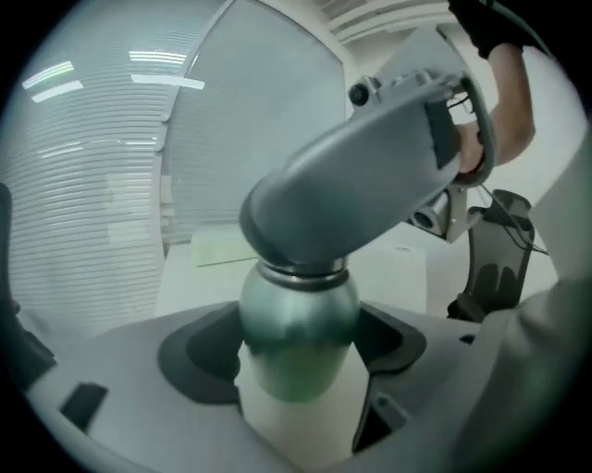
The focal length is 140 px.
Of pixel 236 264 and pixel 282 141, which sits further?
pixel 282 141

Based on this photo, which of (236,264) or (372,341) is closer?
(372,341)

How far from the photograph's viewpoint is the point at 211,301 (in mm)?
170

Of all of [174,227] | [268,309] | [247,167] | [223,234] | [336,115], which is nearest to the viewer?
[268,309]

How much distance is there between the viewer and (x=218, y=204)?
0.464 metres

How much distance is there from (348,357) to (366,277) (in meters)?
0.185

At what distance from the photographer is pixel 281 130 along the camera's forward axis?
0.550 meters

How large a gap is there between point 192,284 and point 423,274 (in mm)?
480

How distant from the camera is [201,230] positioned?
12.96 inches

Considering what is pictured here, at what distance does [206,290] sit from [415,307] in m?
0.325

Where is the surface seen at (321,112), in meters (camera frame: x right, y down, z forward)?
(0.152, -0.749, 0.669)

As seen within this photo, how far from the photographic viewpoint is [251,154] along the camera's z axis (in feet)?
1.626

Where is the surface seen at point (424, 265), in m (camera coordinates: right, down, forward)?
(0.360, 0.083, 0.308)

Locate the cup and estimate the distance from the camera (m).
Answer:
(298, 309), 0.058 m

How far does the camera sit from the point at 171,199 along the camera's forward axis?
1.161 feet

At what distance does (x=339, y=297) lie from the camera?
0.063m

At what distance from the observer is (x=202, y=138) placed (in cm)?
36.7

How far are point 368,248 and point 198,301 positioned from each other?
1.606ft
